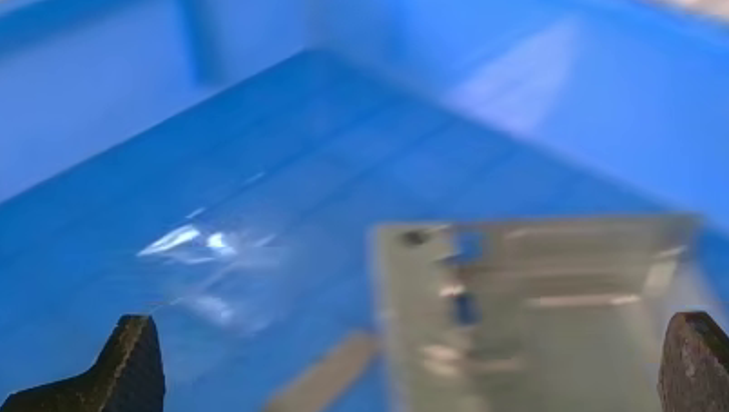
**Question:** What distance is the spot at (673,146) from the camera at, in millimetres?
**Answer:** Approximately 291 mm.

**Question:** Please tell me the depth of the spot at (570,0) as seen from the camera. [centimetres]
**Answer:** Maybe 29.5 cm.

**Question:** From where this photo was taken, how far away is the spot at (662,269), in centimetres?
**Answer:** Roughly 25.7 cm.

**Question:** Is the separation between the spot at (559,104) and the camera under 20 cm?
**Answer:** no

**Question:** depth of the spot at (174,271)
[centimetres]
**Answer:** Somewhere near 27.1 cm.

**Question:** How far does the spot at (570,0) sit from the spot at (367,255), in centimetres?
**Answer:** The distance is about 11.8 cm.

